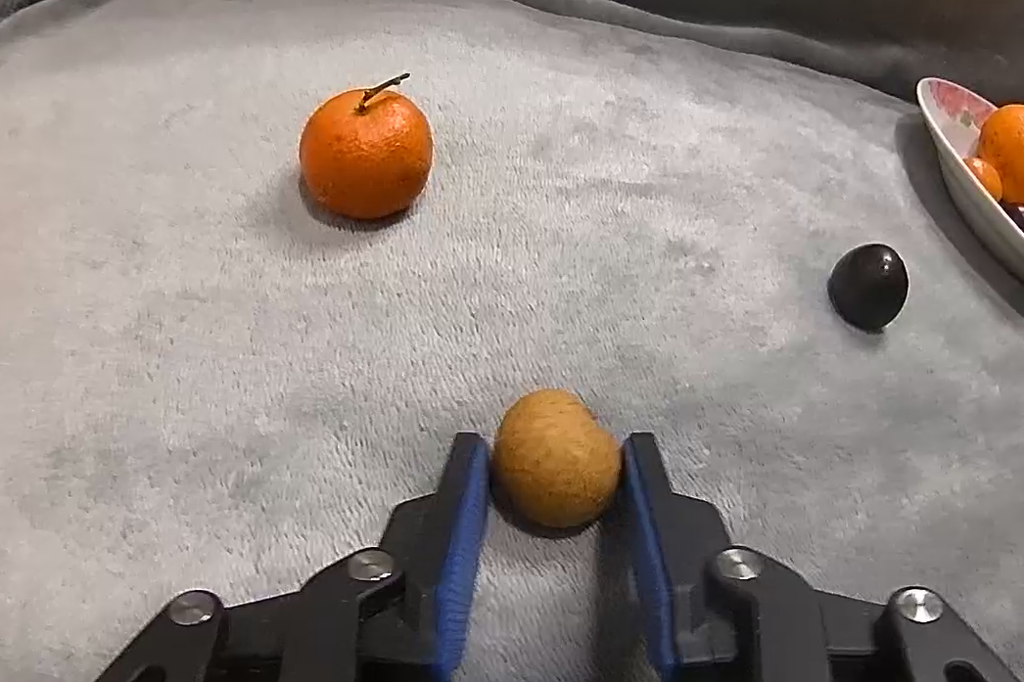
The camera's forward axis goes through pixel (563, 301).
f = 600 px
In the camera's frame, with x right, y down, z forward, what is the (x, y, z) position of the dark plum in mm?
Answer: 98, -3, 170
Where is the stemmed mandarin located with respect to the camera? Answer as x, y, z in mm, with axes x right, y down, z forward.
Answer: -48, -36, 143
